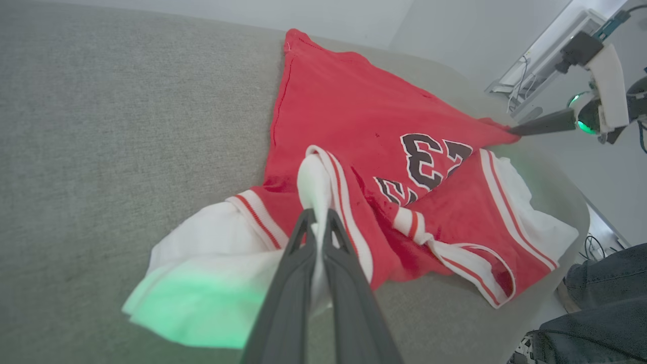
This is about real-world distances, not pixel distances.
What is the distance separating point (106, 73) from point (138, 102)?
0.041 m

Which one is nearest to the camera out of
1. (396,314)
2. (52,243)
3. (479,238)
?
(52,243)

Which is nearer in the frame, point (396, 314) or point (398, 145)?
point (396, 314)

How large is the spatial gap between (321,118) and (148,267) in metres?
0.164

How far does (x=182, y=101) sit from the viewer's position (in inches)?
7.34

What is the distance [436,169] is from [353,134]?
8.8 cm

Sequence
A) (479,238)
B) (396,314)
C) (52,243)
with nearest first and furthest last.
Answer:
(52,243)
(396,314)
(479,238)

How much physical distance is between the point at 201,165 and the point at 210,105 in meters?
0.058

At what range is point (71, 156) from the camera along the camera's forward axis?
136 mm

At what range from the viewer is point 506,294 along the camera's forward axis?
0.198 m

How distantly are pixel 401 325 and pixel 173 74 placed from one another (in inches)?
9.93

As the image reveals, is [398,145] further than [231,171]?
Yes

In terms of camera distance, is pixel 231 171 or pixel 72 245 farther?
pixel 231 171

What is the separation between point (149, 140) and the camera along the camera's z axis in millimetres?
158

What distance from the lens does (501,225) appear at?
0.241 meters

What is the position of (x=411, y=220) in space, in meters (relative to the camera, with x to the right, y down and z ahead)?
(0.067, 0.034, 0.183)

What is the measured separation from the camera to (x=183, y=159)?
6.25 inches

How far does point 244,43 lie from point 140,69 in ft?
0.360

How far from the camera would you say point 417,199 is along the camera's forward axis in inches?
8.52

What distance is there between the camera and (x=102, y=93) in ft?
0.552

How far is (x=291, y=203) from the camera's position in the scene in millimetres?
150

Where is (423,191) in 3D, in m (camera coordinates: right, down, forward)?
(0.091, 0.015, 0.221)

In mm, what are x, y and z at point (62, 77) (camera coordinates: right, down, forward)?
(-184, -70, 167)
